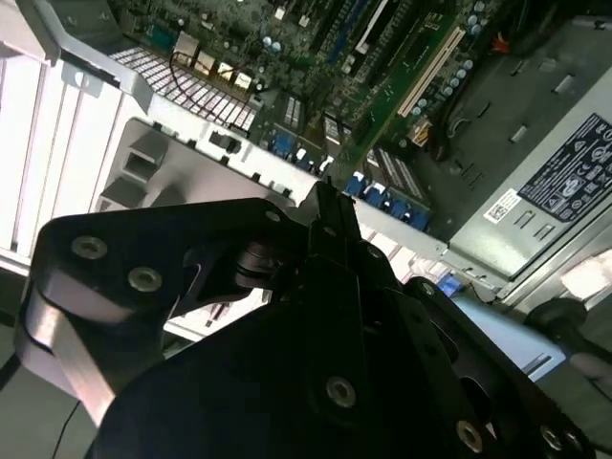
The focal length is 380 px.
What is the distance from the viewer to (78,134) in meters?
0.416

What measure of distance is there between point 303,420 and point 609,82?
0.263 m

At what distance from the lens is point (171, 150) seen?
417 millimetres

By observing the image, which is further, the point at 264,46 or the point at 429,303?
the point at 264,46

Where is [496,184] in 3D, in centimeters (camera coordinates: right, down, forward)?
(13.2, -2.9, 25.9)

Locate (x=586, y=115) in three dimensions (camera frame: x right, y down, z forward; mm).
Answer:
(172, -68, 228)

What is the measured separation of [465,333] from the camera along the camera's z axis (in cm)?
10.8

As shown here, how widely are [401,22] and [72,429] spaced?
1.883 metres

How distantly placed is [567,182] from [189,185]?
0.361 m

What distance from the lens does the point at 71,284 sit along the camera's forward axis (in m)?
0.068

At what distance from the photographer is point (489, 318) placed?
501mm

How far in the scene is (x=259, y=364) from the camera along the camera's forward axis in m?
0.070

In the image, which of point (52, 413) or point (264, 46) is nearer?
point (264, 46)

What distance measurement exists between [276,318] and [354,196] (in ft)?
0.695

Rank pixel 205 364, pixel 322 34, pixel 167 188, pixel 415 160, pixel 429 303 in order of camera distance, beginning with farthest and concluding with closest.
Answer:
pixel 167 188
pixel 415 160
pixel 322 34
pixel 429 303
pixel 205 364

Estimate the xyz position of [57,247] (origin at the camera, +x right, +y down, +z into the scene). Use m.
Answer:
(-0.046, 0.004, 0.071)

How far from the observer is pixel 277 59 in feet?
1.155

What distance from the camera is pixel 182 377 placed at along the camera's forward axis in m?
0.062

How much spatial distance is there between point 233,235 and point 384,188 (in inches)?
8.49

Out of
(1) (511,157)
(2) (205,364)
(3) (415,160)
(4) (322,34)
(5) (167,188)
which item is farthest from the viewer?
(5) (167,188)

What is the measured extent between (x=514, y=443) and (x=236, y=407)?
2.61 inches

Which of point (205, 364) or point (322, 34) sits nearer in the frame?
point (205, 364)

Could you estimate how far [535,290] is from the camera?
0.514 meters
